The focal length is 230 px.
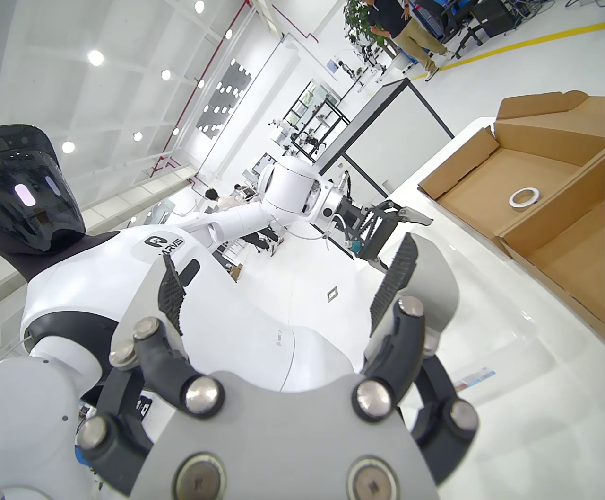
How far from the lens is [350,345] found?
4.809ft

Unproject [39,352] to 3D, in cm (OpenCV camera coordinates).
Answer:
(-31.7, 13.8, 27.5)

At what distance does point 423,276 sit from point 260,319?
440 mm

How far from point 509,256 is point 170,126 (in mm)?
6695

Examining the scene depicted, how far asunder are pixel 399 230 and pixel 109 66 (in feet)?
16.813

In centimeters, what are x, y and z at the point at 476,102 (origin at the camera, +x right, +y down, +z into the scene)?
(180.9, -135.6, 198.8)

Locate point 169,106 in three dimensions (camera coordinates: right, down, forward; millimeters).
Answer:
(-2637, -3097, 4990)

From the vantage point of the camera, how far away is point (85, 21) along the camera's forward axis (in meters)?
2.749

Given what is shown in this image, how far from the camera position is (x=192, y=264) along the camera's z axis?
0.418m

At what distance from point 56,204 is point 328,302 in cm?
190.2

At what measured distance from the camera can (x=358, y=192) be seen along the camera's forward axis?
1.062m

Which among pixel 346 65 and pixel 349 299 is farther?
pixel 346 65

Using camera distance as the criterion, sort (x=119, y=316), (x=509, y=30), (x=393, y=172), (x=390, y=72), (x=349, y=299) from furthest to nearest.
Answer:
1. (x=390, y=72)
2. (x=509, y=30)
3. (x=349, y=299)
4. (x=393, y=172)
5. (x=119, y=316)

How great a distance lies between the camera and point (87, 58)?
3.133 metres

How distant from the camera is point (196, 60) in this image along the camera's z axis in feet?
15.524

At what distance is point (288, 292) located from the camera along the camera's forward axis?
297.6 centimetres

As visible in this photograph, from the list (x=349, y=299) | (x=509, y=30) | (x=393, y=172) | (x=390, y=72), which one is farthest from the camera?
(x=390, y=72)

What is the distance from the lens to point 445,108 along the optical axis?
2.427m

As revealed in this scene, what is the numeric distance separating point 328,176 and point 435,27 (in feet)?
15.000

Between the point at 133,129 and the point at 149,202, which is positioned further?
the point at 149,202

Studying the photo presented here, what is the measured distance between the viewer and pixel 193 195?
18.977ft

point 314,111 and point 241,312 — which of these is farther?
point 314,111

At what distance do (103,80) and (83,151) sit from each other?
54.32 inches
